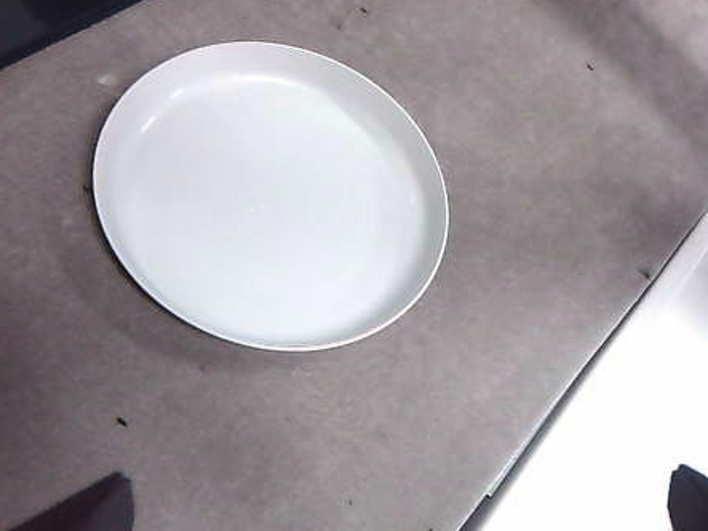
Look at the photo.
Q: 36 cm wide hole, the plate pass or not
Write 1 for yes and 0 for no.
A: 1
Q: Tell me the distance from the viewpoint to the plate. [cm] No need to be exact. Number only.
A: 40
